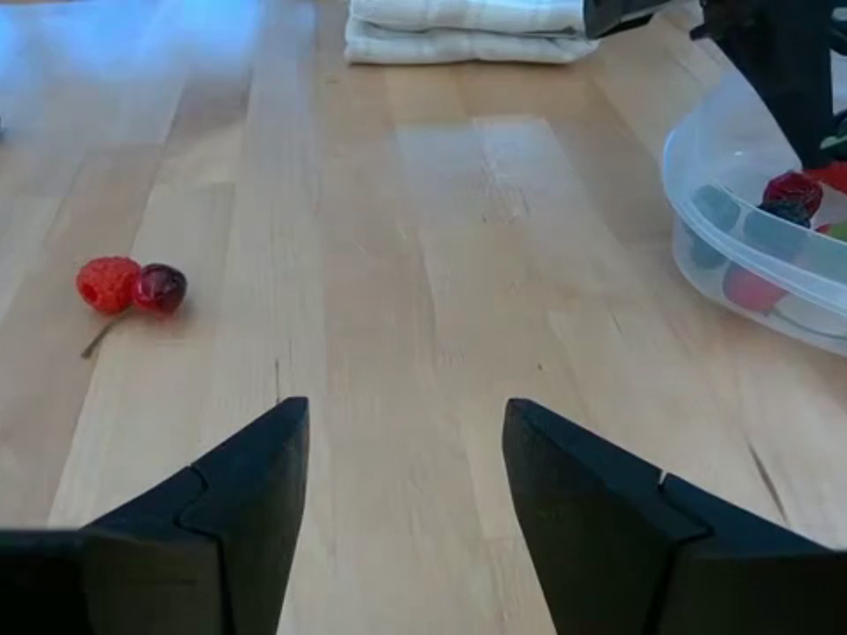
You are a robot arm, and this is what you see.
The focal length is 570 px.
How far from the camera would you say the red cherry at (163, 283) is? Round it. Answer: roughly 24 cm
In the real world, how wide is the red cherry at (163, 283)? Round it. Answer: roughly 2 cm
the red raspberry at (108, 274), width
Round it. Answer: roughly 2 cm
